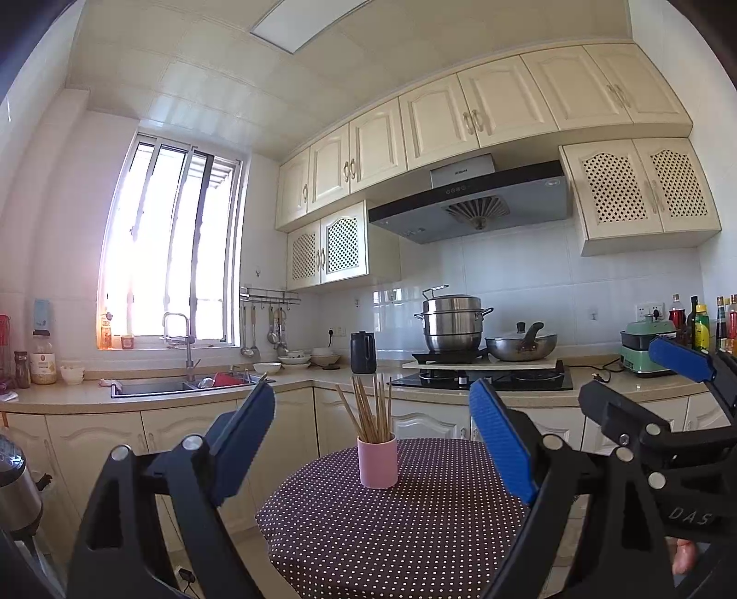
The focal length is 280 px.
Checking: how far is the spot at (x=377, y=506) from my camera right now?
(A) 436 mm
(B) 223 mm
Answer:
A
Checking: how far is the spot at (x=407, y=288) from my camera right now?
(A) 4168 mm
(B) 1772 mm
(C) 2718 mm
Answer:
B
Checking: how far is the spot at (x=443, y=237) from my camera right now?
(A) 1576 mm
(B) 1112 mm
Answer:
A
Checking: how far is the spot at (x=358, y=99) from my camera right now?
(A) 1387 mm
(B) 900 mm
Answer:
A
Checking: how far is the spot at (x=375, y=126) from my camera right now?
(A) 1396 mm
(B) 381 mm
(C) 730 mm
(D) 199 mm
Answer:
A
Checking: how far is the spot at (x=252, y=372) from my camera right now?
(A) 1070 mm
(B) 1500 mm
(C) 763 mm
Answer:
B
